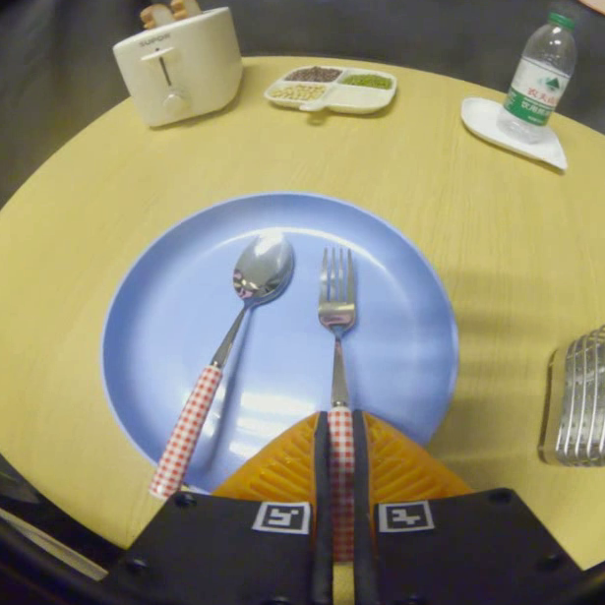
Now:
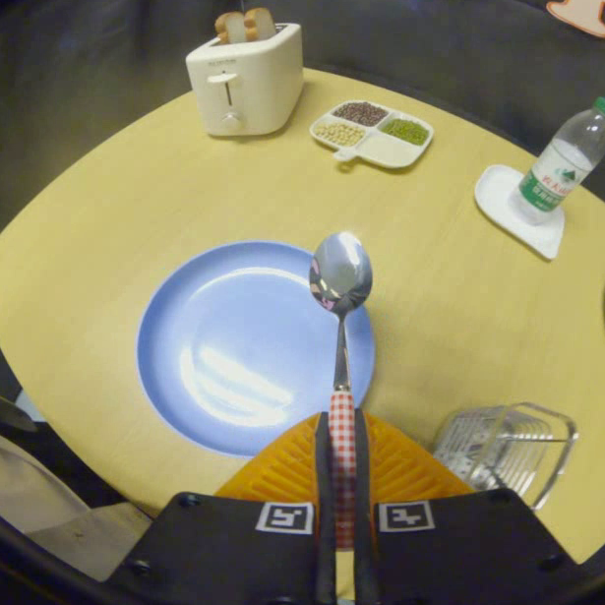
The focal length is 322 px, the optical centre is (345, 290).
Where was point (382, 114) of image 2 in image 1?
[336, 72]
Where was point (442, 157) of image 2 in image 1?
[413, 98]
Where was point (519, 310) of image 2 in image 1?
[562, 223]
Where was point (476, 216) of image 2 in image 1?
[474, 142]
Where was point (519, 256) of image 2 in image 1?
[534, 172]
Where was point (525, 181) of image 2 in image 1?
[510, 100]
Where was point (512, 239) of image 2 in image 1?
[518, 158]
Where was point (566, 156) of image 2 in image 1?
[544, 67]
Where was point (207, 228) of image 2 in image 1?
[173, 210]
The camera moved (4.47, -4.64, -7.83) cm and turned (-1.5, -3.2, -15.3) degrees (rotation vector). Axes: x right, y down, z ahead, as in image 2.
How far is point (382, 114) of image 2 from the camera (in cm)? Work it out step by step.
Same point in image 1: (336, 72)
Lens distortion: too large to triangulate
Estimated depth: about 43.1 cm
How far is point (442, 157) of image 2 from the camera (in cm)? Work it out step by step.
Same point in image 1: (413, 98)
Lens distortion: too large to triangulate
Estimated depth: about 41.7 cm
